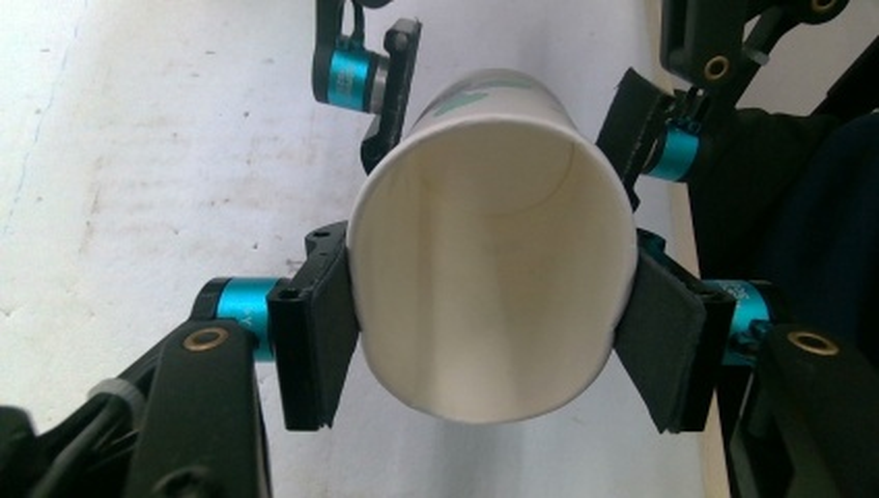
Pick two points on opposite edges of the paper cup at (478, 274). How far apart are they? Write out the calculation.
True size ≈ 6.2 cm
Edges: (376, 377), (601, 152)
Size in pixels = √((601 - 376)² + (377 - 152)²) = 318 px
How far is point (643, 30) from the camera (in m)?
0.23
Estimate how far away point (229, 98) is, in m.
0.22
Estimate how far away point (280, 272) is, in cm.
19.4
